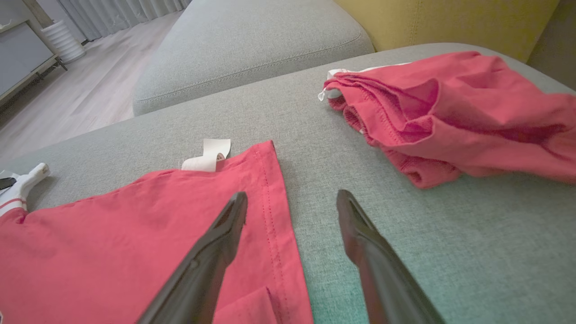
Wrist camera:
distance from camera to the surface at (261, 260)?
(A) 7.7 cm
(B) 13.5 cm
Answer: (B)
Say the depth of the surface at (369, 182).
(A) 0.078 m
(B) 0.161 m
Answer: (B)
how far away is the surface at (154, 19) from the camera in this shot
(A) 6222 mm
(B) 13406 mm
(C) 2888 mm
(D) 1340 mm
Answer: (C)
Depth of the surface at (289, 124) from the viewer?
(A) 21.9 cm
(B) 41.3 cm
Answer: (A)
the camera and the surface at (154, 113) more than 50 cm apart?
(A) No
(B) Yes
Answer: (A)
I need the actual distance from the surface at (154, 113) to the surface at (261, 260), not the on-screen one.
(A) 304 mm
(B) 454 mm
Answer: (A)
